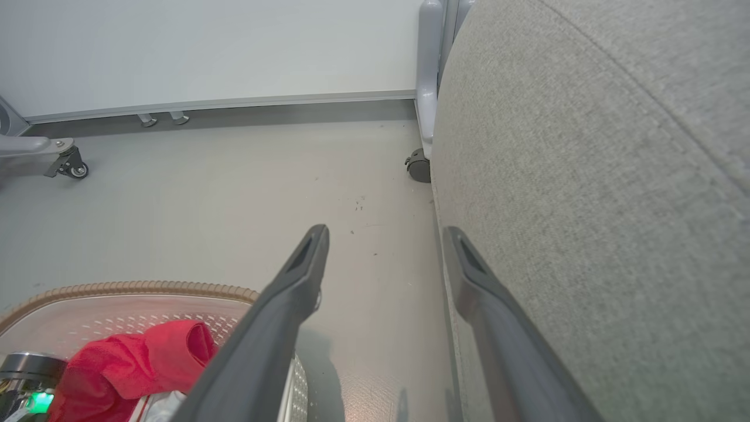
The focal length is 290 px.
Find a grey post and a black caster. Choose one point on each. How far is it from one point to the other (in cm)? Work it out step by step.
Grey post: pixel (429, 58), depth: about 53.3 cm
Black caster: pixel (417, 166), depth: about 51.1 cm
Gap in the image plane: about 20.8 cm
Depth gap = 53.3 - 51.1 = 2.2 cm
Distance = sqrt(gap in the image plane^2 + depth gap^2) = sqrt(20.8^2 + 2.2^2) = 20.9 cm
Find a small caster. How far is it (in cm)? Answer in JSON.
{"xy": [75, 170], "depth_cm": 58.0}
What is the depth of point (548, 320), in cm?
11.1
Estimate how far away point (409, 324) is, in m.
0.37
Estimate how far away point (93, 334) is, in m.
0.29
